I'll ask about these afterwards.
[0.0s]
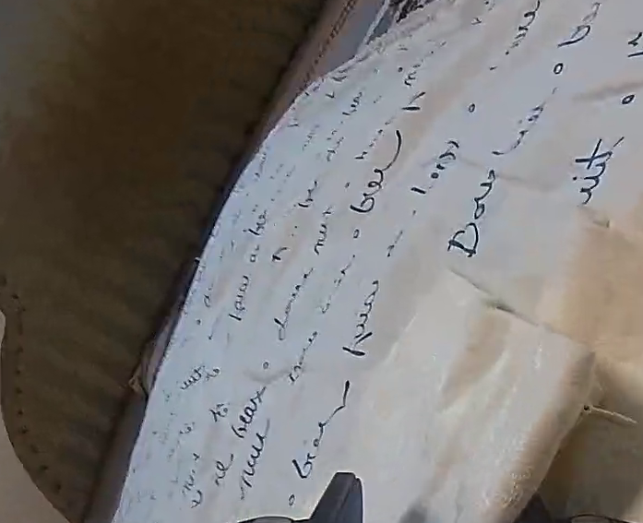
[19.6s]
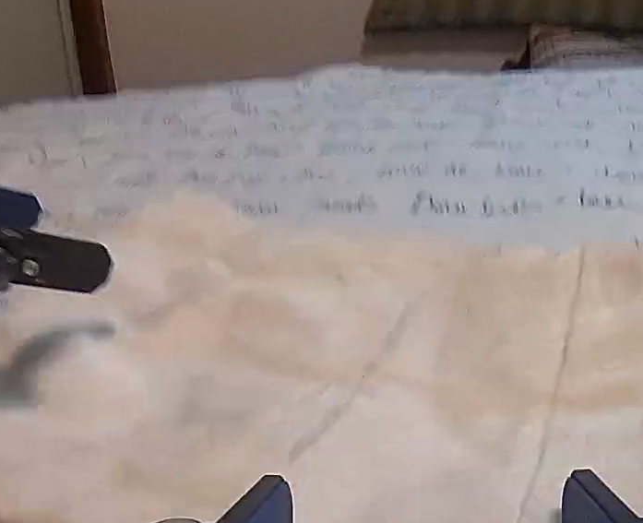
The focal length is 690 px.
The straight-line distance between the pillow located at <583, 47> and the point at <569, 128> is 2.4 ft.
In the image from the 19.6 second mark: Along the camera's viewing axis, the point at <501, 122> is 2.0 ft out.
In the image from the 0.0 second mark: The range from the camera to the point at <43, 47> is 4.8 ft.
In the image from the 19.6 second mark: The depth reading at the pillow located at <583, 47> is 3.9 ft.
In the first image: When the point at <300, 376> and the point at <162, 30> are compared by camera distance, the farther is the point at <162, 30>.
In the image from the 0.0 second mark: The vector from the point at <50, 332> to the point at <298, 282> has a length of 3.8 ft.
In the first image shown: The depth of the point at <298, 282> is 1.5 ft.
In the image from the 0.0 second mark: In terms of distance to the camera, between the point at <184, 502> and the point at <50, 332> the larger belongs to the point at <50, 332>.
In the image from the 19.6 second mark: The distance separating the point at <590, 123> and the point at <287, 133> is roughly 0.9 ft.
